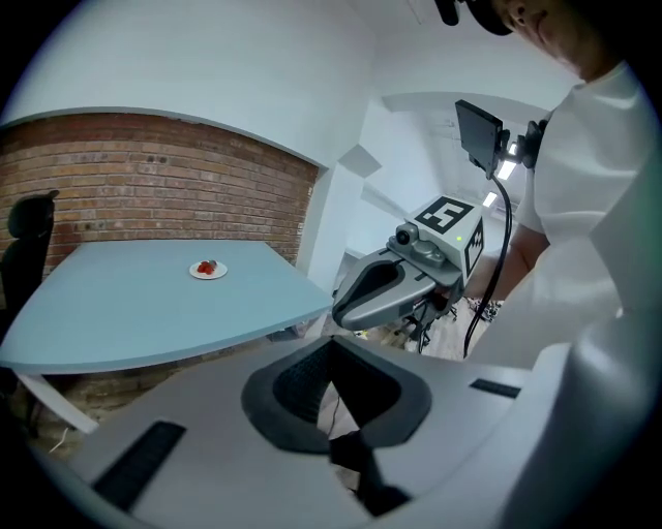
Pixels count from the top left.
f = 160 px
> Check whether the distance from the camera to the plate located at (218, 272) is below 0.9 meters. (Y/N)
Y
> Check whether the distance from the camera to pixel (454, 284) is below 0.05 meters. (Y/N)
N
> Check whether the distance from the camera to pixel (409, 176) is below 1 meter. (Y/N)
N
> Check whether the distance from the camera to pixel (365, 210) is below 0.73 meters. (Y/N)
N
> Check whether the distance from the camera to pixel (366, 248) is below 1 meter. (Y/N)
N
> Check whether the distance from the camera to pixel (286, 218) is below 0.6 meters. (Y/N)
N
